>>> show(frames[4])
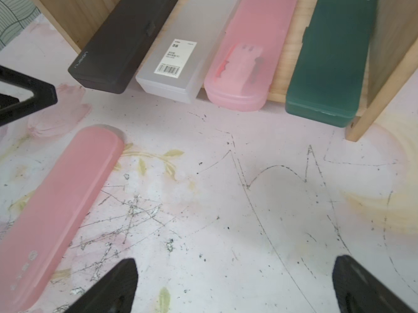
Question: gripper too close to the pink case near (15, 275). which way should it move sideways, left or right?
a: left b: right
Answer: b: right

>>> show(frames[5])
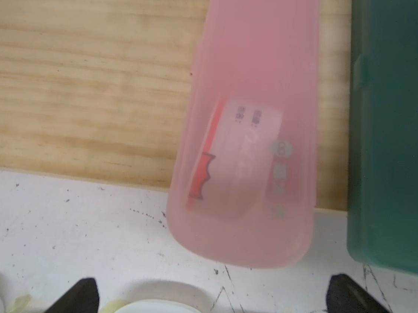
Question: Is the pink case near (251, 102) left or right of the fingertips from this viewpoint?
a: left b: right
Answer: b: right

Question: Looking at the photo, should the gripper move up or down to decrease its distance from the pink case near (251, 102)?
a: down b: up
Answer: b: up

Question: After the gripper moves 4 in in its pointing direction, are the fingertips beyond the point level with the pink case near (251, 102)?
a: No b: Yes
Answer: b: Yes

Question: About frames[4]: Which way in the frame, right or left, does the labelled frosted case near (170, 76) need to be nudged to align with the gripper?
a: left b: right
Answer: b: right

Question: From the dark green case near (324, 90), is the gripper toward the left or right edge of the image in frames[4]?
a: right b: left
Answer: b: left

